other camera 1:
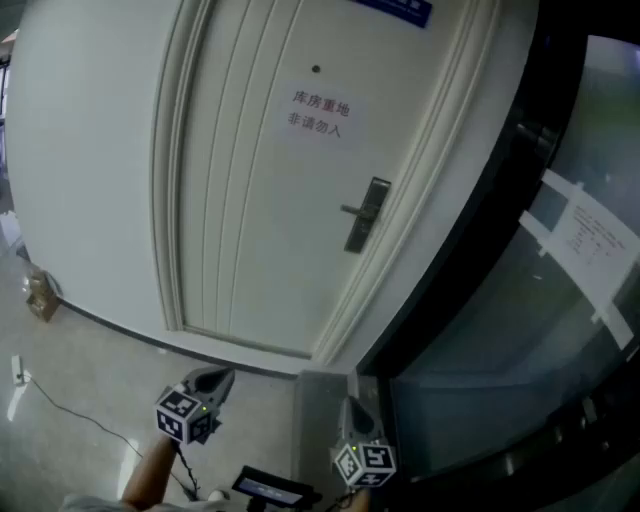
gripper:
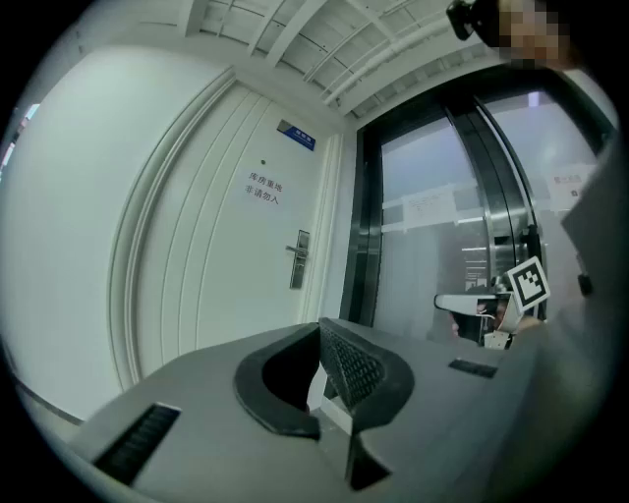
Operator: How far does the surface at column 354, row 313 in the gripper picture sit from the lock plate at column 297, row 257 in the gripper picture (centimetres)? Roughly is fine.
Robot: 56 cm or so.
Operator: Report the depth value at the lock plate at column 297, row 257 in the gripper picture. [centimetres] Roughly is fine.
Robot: Approximately 84 cm.
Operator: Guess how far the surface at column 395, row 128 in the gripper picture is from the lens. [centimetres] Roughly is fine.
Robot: Somewhere near 112 cm.
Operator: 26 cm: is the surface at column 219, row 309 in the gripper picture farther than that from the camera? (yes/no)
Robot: Yes.
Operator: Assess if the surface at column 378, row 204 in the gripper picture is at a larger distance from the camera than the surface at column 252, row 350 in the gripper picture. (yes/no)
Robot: Yes.
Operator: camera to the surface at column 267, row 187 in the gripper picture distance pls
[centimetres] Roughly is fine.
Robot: 76 cm from the camera.
